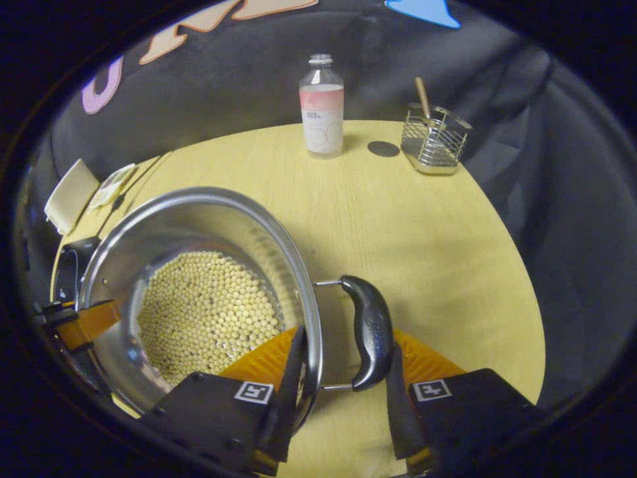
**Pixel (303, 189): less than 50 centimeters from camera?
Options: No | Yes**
Yes

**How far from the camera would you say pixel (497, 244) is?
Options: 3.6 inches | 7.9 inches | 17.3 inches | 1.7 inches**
7.9 inches

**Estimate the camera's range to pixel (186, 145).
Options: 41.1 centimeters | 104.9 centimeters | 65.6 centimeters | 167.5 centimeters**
41.1 centimeters

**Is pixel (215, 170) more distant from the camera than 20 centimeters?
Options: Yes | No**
Yes

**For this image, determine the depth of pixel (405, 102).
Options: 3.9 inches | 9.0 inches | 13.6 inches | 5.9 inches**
13.6 inches

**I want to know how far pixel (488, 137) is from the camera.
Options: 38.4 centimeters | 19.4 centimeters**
38.4 centimeters

